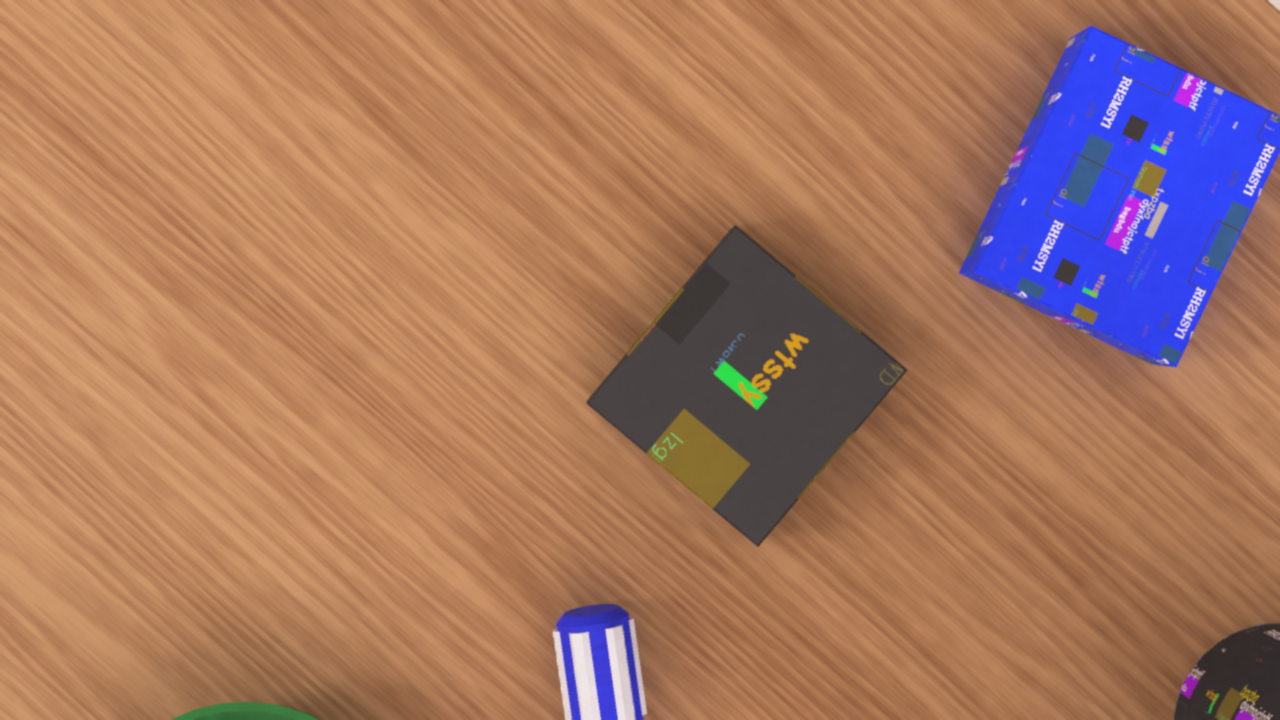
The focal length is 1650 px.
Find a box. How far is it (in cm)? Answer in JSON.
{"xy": [746, 386], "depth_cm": 56.0}
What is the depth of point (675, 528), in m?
0.588
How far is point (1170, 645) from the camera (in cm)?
58.9
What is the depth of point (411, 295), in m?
0.585
